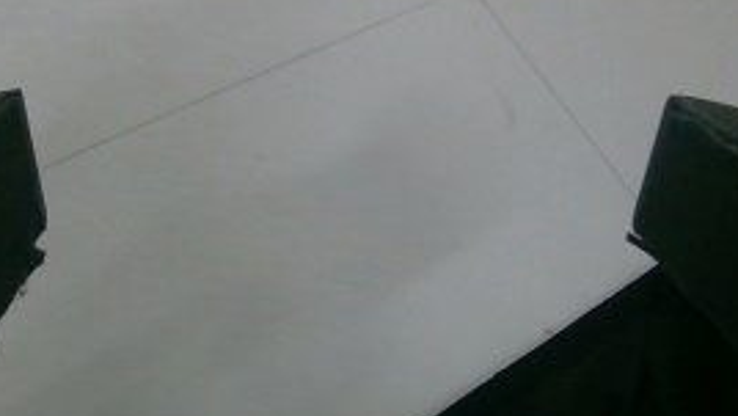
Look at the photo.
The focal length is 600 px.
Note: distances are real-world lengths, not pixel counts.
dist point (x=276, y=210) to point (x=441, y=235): 4.8 cm
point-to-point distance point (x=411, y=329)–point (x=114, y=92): 10.8 cm
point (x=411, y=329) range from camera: 16.5 cm
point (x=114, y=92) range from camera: 16.6 cm
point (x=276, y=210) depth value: 16.6 cm
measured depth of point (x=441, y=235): 17.6 cm
